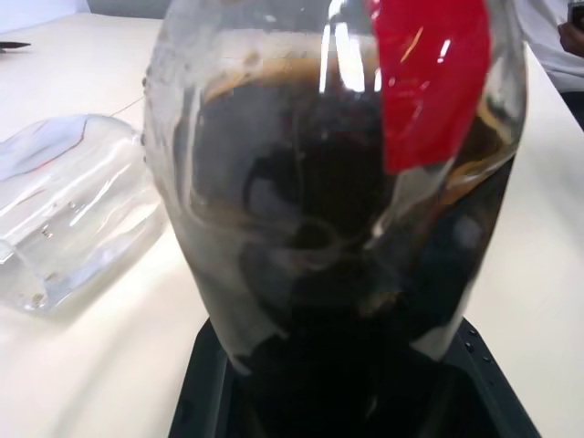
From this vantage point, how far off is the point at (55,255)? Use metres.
0.152 metres
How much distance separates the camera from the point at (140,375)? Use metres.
0.132 metres
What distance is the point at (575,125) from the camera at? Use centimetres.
27.7 centimetres
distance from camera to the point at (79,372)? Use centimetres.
13.3 centimetres
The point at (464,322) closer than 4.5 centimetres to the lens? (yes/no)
No
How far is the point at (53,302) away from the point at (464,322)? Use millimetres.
158 millimetres
